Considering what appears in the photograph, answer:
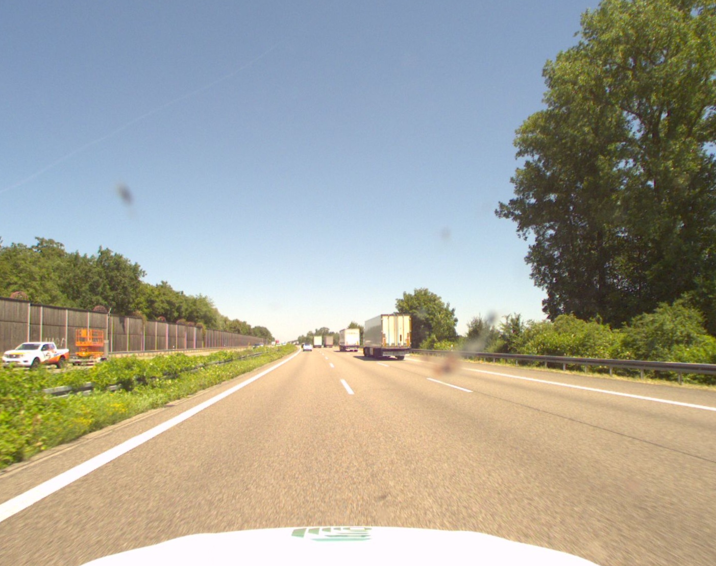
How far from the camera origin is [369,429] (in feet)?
27.8

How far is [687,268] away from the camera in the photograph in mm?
44574

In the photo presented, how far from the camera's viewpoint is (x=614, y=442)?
737 centimetres

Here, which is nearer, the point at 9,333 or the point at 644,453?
the point at 644,453

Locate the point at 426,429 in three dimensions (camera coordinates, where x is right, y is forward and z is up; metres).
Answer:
(1.14, 8.28, -2.49)

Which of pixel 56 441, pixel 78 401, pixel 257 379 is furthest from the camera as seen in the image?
pixel 257 379

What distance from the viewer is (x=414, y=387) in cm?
1673

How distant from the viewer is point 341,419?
9526 mm

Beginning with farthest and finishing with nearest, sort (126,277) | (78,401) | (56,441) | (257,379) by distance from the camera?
(126,277) > (257,379) > (78,401) > (56,441)

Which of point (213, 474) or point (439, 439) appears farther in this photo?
point (439, 439)

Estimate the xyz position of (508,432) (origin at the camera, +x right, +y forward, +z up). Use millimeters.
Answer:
(2468, 8173, -2465)

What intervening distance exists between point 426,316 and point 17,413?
6357cm

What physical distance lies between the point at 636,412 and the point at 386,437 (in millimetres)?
5868

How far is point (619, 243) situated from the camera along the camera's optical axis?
5463 cm

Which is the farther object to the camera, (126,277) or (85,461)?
(126,277)

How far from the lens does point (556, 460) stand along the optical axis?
244 inches

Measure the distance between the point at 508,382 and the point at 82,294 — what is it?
55482mm

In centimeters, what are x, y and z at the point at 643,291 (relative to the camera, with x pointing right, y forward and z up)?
(2773, 5080, -108)

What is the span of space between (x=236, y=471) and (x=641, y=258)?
60824mm

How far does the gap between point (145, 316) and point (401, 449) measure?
69.0 metres

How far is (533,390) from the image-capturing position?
15173 millimetres

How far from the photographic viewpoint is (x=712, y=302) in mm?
42674

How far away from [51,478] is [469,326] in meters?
45.4
